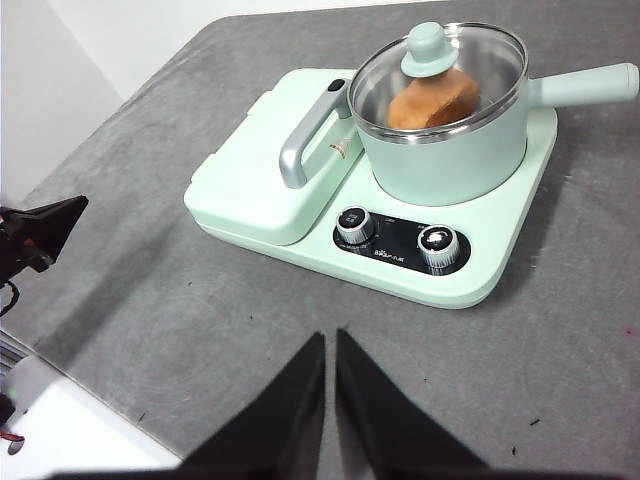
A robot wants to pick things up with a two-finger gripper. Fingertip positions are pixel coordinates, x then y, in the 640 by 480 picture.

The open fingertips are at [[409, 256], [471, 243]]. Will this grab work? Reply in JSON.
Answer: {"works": true}

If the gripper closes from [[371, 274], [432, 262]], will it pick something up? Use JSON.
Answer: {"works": false, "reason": "finger_hits_object"}

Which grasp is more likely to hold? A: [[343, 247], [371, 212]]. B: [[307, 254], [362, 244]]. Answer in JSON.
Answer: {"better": "A", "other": "finger_hits_object"}

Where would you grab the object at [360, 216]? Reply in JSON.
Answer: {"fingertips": [[333, 210], [383, 248]]}

